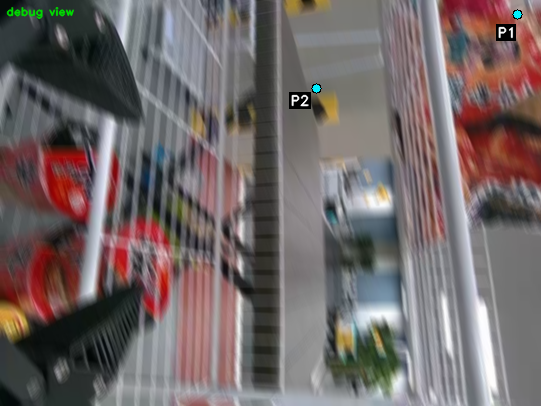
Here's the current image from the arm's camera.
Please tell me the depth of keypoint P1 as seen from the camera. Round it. 48 cm
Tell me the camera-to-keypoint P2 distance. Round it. 165 cm
